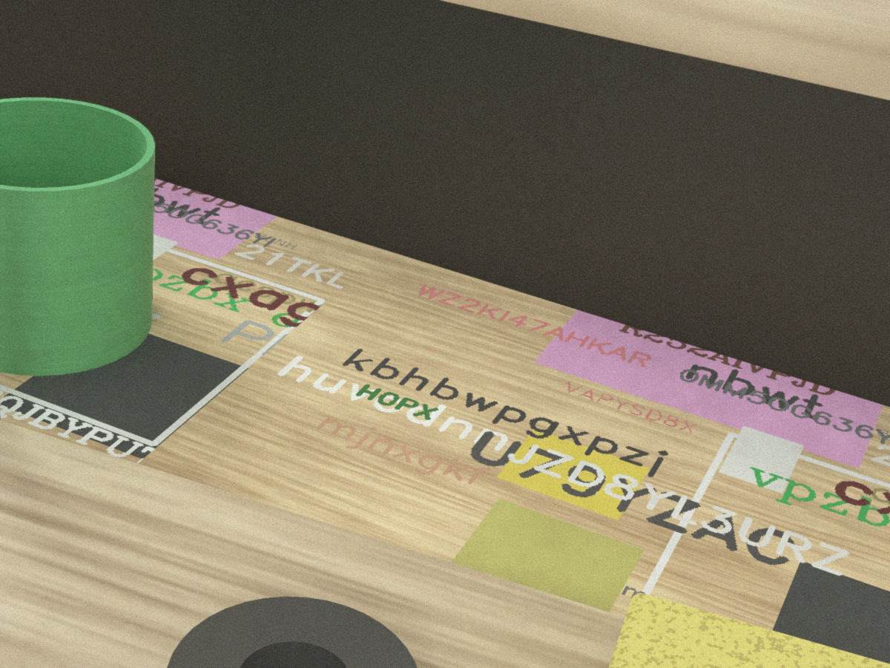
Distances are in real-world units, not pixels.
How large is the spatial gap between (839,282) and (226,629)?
316mm

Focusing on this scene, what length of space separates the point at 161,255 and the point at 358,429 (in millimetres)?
158

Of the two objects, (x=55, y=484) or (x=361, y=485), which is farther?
(x=361, y=485)

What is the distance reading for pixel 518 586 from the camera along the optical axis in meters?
0.50

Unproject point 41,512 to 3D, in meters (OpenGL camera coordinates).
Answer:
(-0.134, -0.059, -0.510)

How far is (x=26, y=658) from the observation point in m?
0.45

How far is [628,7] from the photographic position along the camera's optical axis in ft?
0.77

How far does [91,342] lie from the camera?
600mm

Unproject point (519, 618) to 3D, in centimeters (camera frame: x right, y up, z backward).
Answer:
(2.4, -9.1, -49.0)

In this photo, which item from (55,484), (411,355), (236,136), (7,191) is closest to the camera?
(55,484)

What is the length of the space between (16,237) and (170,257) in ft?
0.43

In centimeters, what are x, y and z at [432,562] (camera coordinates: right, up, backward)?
(-0.4, -7.6, -51.0)

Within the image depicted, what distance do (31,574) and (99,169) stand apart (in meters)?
0.22

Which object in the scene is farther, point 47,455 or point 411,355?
point 411,355

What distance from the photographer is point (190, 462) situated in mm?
560

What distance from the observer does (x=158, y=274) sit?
0.68 metres

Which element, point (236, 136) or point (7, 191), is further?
point (236, 136)

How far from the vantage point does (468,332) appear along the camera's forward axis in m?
0.66

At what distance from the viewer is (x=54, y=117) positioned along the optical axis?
2.080 ft

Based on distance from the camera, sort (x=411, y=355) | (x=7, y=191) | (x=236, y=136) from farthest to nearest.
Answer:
(x=236, y=136) → (x=411, y=355) → (x=7, y=191)

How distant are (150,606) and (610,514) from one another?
0.577 feet

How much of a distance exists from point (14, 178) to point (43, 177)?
12 millimetres

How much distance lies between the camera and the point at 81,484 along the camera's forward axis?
52.5cm
